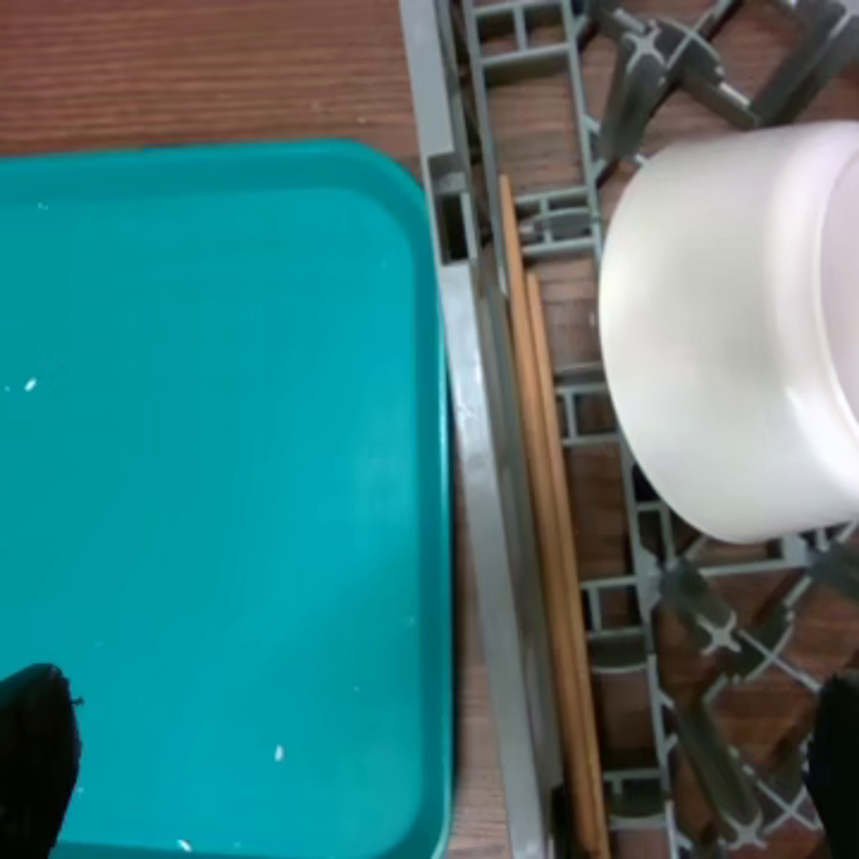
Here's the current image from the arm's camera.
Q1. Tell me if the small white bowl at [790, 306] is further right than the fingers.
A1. yes

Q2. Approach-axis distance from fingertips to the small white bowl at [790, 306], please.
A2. 9.4 centimeters

